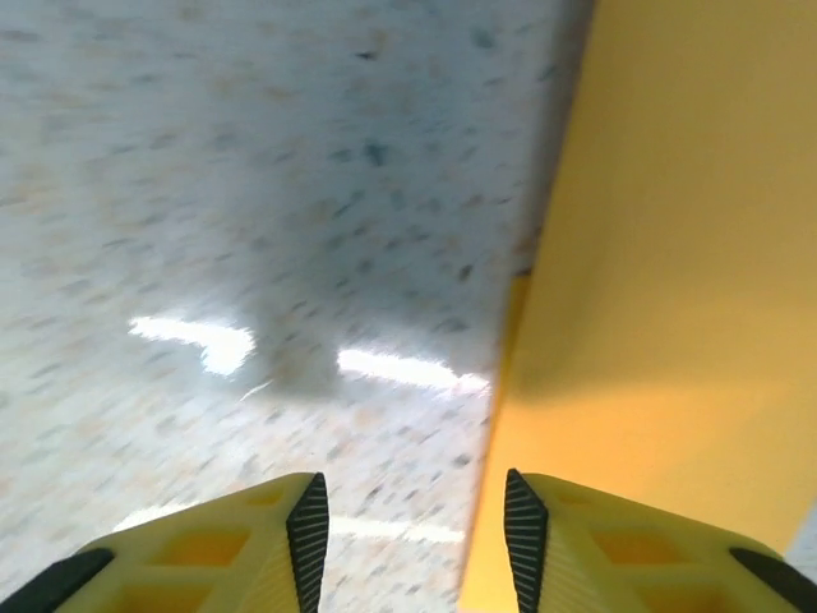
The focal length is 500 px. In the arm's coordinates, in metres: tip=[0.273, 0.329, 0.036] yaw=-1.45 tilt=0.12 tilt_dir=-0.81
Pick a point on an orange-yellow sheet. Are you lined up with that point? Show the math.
Orange-yellow sheet: pixel (661, 388)
Where the gripper would land: (406, 420)
Gap right in the image ≈ 0.061 m
Gap up in the image ≈ 0.005 m
Image right, in the arm's axes = (cos(yaw), sin(yaw)) = (cos(-1.45), sin(-1.45)) = (0.121, -0.993)
Image up, in the arm's axes = (-sin(yaw), cos(yaw)) = (0.993, 0.121)
Move = gap right × image right + gap up × image up = 0.061 × (0.121, -0.993) + 0.005 × (0.993, 0.121) = (0.012, -0.060) m
Target = tip + move = (0.273, 0.329) + (0.012, -0.060) = (0.285, 0.269) m
Distance to move = √(0.012² + (-0.060)²) = 0.061 m
Lined up (within 0.02 m)? 0.061 ≥ 0.02, so no
